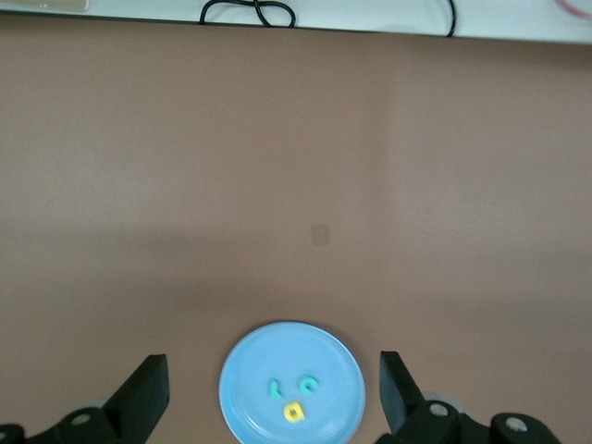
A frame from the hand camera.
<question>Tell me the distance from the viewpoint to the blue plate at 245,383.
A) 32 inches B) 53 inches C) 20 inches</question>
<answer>C)</answer>
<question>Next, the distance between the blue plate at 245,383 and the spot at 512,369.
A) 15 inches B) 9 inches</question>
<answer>A)</answer>
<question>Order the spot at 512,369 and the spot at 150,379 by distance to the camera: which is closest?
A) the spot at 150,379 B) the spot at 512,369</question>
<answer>A)</answer>
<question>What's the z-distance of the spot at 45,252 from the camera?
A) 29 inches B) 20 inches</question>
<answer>B)</answer>
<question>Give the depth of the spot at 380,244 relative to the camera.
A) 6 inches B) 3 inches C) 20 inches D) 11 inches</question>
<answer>C)</answer>
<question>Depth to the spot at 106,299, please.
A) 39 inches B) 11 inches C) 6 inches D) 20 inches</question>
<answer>D)</answer>
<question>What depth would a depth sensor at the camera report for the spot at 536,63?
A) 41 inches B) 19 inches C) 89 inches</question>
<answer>B)</answer>
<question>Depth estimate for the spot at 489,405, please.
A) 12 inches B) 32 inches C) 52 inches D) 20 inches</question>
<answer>D)</answer>
